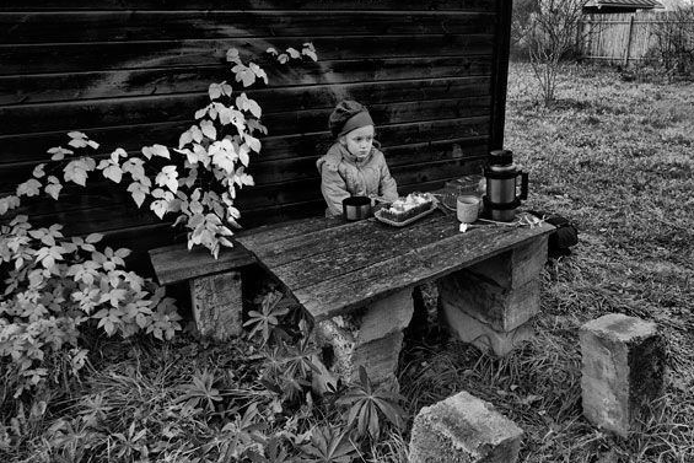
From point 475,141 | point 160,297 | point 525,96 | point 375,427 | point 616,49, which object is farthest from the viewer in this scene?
point 616,49

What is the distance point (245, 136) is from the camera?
3.59m

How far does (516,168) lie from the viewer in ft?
9.80

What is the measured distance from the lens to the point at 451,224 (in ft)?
10.2

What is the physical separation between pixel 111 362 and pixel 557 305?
3.13 m

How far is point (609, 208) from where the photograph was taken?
5693 millimetres

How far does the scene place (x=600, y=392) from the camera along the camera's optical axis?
2635mm

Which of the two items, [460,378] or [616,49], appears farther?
[616,49]

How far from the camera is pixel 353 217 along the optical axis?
3.29 metres

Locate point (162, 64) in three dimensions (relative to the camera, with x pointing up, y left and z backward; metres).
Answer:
(1.14, 1.24, -3.58)

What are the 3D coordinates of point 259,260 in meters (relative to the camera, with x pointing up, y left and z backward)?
(-0.15, 0.46, -2.84)

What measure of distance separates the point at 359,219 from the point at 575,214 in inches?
132

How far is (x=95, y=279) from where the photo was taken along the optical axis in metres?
3.47

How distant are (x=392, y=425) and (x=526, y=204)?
397 cm

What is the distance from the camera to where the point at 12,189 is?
342 cm

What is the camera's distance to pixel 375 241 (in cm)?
294

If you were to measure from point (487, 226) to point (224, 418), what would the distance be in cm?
185

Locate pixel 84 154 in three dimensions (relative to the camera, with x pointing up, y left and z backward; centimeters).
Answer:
(51, 171, -351)

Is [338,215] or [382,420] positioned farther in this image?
[338,215]

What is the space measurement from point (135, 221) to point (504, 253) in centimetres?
254

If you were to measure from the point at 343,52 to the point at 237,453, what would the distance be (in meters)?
3.02

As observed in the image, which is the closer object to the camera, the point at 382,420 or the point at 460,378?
the point at 382,420

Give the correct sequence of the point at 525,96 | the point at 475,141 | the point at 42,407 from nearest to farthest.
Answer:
the point at 42,407
the point at 475,141
the point at 525,96
